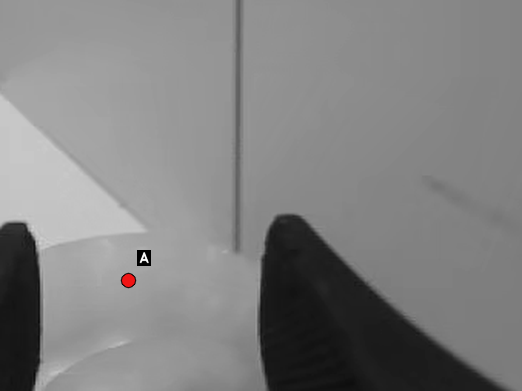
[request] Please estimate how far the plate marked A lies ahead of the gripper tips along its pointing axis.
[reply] I'd say 28.4 centimeters.
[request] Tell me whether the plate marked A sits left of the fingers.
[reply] yep
